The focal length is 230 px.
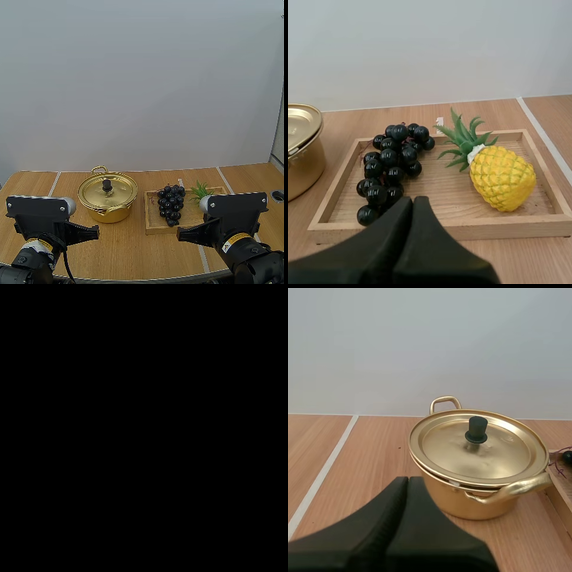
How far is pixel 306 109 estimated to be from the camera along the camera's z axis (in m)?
0.35

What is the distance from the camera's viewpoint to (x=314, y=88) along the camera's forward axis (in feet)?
1.56

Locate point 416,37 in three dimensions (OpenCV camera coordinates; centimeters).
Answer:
(-2.3, -18.7, 41.1)

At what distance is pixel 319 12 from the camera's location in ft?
1.29

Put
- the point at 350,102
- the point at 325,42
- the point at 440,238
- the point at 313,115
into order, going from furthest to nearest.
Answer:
the point at 350,102 → the point at 325,42 → the point at 313,115 → the point at 440,238

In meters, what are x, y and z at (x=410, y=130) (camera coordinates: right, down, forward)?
(-0.027, -0.016, 0.325)

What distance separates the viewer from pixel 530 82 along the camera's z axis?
449mm

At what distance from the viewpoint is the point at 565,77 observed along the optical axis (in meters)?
0.44

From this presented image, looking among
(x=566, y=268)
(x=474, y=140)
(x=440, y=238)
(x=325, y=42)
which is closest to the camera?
(x=440, y=238)

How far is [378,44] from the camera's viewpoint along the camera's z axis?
1.381 feet

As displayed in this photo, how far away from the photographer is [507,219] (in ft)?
0.71

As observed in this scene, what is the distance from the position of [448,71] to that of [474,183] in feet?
0.89

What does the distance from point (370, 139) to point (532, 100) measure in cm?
32.5

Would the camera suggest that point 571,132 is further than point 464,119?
No

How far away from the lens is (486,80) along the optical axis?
1.482 ft

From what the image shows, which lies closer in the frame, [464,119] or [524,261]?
[524,261]

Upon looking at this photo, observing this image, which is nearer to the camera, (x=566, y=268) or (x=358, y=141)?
(x=566, y=268)

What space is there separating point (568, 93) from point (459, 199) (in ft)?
1.18

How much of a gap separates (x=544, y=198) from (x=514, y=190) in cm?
6.5

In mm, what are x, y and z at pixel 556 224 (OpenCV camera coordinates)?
(120, 79, 211)

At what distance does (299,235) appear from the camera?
257 millimetres

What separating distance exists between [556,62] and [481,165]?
0.32 meters

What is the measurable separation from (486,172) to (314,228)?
18.1 cm
